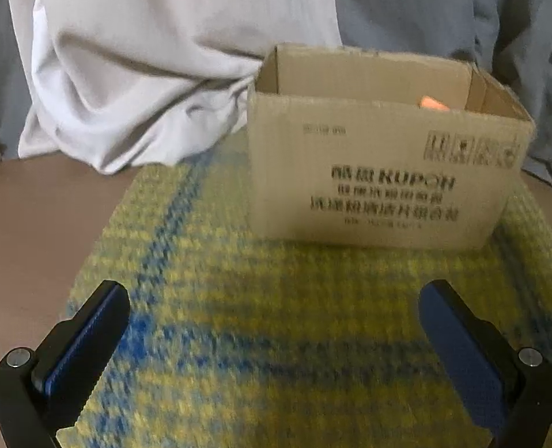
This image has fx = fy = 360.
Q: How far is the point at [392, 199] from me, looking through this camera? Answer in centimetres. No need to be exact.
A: 29 centimetres
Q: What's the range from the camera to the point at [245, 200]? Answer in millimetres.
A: 392 millimetres
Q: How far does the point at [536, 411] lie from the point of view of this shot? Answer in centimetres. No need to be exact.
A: 5 centimetres
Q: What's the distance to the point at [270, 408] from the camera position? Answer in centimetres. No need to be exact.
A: 23 centimetres
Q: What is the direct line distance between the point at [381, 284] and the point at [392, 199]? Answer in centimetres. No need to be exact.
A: 8 centimetres
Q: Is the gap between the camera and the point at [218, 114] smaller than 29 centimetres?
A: no
